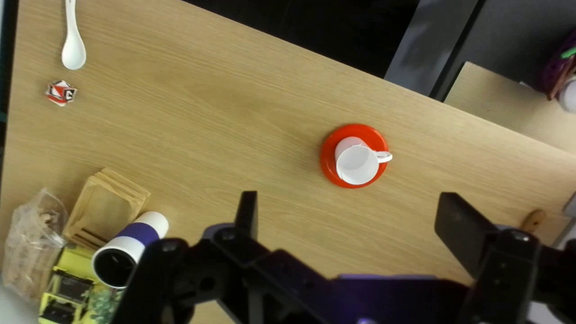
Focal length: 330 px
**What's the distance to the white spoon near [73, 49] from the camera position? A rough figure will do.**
around 618 millimetres

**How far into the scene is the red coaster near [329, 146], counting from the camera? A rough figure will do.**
around 659 millimetres

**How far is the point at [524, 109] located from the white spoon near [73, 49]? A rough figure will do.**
around 962 millimetres

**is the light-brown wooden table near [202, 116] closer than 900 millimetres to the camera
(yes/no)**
yes

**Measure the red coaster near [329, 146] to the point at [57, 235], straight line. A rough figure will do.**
around 589 millimetres

